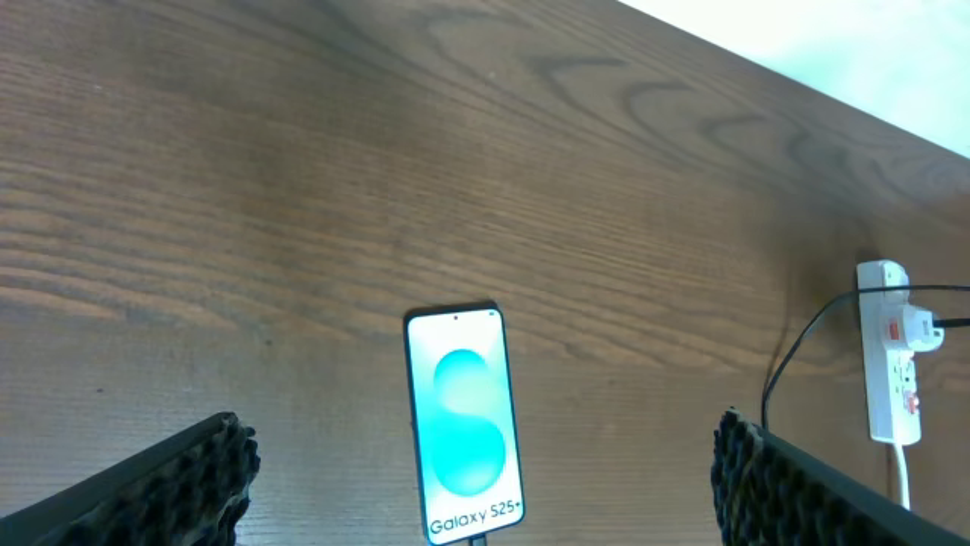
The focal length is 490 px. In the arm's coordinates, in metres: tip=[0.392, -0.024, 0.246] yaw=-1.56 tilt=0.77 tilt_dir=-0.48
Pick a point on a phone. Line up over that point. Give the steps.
Phone: at (459, 379)
Where the gripper would land: (322, 394)
Error right in the picture ≈ 0.092 m
Error up in the picture ≈ 0.010 m
Picture right, in the arm's axes = (cos(yaw), sin(yaw)) = (cos(-1.56), sin(-1.56)) = (0.011, -1.000)
Picture up, in the arm's axes = (-sin(yaw), cos(yaw)) = (1.000, 0.011)
Move = error right × picture right + error up × picture up = 0.092 × (0.011, -1.000) + 0.010 × (1.000, 0.011) = (0.011, -0.092) m
New position = tip + move = (0.392, -0.024) + (0.011, -0.092) = (0.403, -0.116) m
Length of the move = √(0.011² + (-0.092)²) = 0.093 m
Already lined up (within 0.02 m)? 0.093 ≥ 0.02, so no
